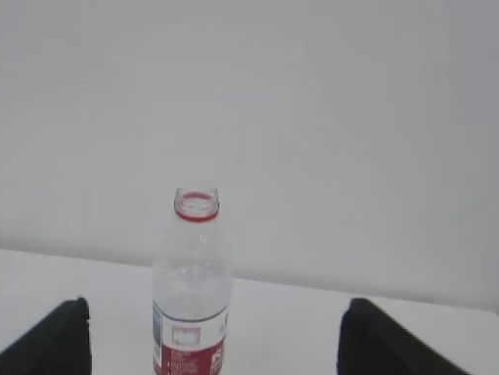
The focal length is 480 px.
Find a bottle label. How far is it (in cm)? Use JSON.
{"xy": [189, 345], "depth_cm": 37.8}
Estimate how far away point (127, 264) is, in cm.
60.1
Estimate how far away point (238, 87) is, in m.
0.444
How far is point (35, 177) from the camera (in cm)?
53.9
